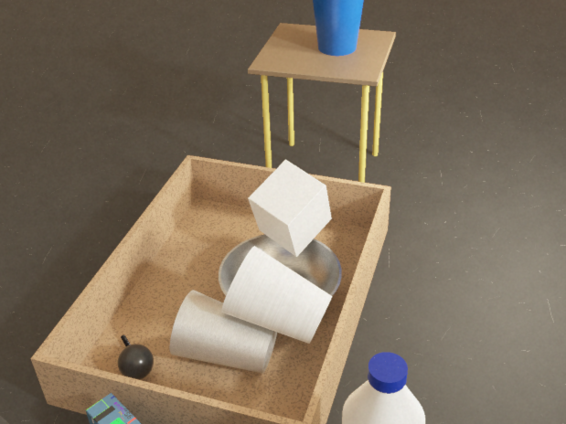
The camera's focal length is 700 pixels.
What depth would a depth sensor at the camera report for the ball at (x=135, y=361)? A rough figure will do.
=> 767 mm.
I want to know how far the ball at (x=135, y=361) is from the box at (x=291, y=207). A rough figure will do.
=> 252 mm.
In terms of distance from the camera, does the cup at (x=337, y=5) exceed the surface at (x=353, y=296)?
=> Yep.
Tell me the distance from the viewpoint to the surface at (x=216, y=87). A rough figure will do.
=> 1352 mm.
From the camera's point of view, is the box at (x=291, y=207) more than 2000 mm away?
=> Nope.
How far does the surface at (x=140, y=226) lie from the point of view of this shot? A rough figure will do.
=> 899 mm.
